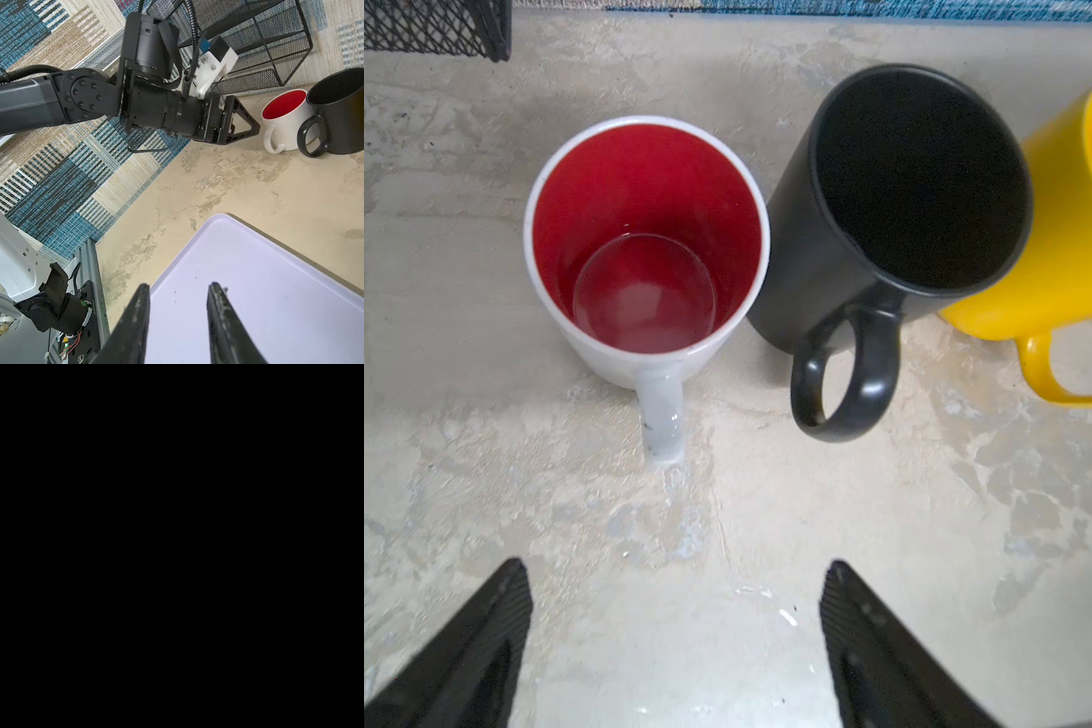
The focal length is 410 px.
<question>After a 10 centimetres push forward along its pointing axis, is the end effector still shy of the red-lined mug at (647, 253)?</question>
<answer>Yes.</answer>
<question>Can you confirm the red-lined mug at (647, 253) lies to the right of the end effector?</question>
<answer>No.</answer>
<question>What is the up/down distance the TCP must travel in the tool frame to align with the red-lined mug at (647, 253)? Roughly is fine. Spell it out.</question>
<answer>Up three centimetres.</answer>
